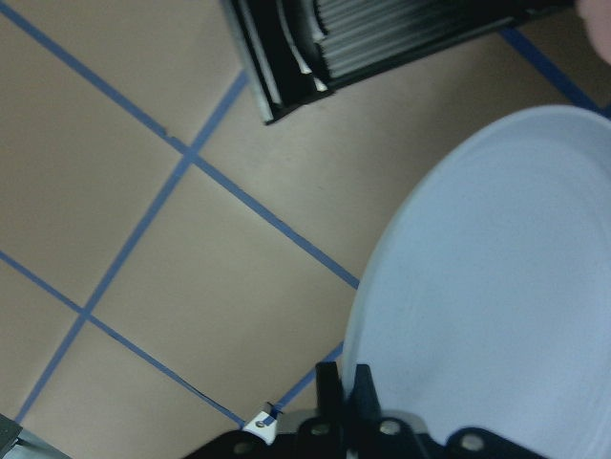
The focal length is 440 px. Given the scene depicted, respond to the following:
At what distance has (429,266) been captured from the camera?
7.15 inches

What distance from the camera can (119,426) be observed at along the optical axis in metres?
0.577

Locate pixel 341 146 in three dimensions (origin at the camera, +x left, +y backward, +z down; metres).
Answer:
(-0.029, -0.382, -0.073)

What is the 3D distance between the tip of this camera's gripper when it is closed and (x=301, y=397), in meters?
0.367

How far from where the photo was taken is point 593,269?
0.726 feet

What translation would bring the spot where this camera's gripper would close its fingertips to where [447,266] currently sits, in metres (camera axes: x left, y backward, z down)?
(-0.046, -0.025, -0.043)

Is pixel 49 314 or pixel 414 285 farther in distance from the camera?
pixel 49 314

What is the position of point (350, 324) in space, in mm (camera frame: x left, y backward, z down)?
(-15, -159, 33)

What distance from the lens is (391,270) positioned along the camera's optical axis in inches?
6.84

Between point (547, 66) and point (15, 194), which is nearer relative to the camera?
point (547, 66)

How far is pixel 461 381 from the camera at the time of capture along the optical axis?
0.203 m

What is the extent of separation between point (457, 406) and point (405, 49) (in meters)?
0.243

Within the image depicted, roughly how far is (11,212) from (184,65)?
258mm

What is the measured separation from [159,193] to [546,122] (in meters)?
0.345

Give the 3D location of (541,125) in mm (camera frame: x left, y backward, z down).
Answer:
(-95, -180, -43)

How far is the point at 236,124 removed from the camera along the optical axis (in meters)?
0.389

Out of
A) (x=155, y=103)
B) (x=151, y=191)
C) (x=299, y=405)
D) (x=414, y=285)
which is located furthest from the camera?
(x=299, y=405)

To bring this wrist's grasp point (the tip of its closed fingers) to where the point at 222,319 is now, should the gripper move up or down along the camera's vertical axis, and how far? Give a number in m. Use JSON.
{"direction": "down", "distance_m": 0.038}

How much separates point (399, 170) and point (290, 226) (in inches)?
4.46

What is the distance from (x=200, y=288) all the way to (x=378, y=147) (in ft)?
0.768

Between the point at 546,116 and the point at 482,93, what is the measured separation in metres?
0.184

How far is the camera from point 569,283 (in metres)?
0.216

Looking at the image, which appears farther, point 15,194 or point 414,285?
point 15,194

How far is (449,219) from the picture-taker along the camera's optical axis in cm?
17.9

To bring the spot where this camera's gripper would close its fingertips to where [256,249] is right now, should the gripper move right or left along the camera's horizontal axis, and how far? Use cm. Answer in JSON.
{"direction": "left", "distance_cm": 6.3}

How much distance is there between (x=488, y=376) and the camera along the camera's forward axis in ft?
0.688

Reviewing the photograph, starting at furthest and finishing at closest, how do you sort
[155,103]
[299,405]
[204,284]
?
1. [299,405]
2. [204,284]
3. [155,103]
